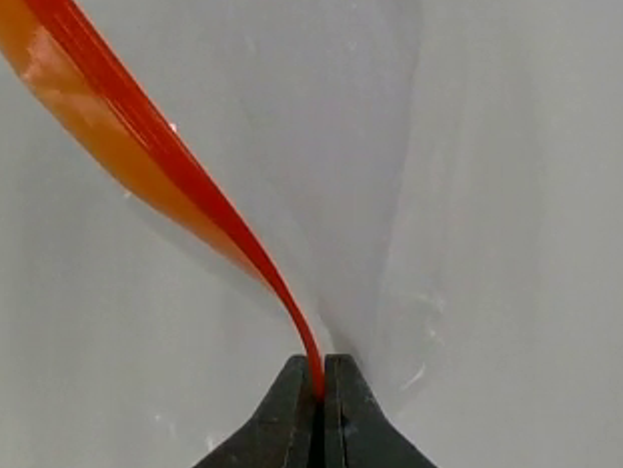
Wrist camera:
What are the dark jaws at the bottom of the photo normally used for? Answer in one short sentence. They are used to grasp and hold things.
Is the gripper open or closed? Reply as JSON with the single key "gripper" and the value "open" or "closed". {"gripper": "closed"}
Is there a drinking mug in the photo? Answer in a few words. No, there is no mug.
Need depth of the spot @ x=303, y=59 from the camera. Give it in m. 0.402 m or so.
